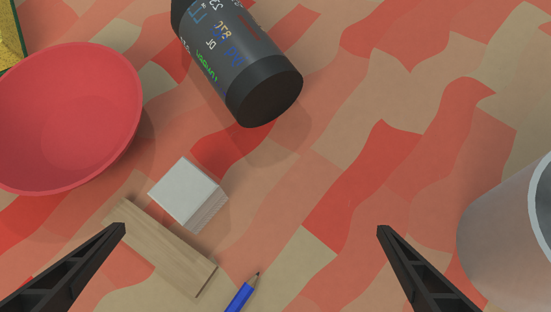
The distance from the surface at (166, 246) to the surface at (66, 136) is 12 cm.
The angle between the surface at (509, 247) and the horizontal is 90°.
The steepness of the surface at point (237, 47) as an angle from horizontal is 5°.
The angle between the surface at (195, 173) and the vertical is 90°.
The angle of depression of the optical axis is 67°.
